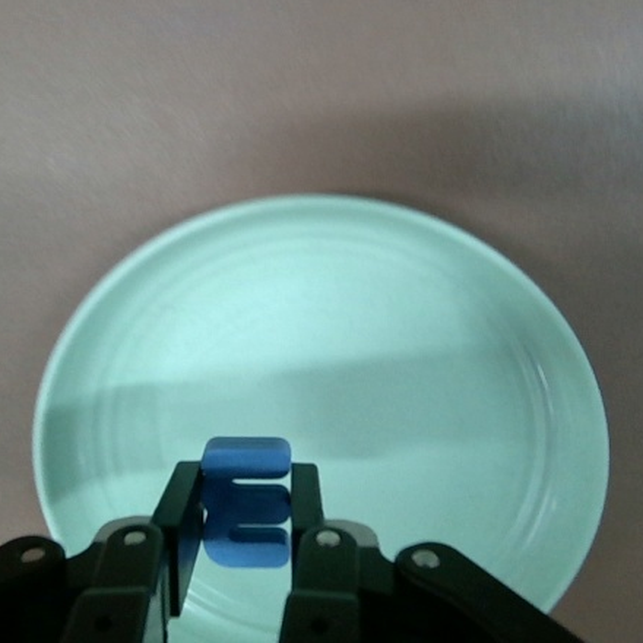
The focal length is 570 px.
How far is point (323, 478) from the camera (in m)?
0.224
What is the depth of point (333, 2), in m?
0.187
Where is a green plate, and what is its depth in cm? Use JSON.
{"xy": [349, 328], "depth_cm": 20.9}
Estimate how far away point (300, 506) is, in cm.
13.5
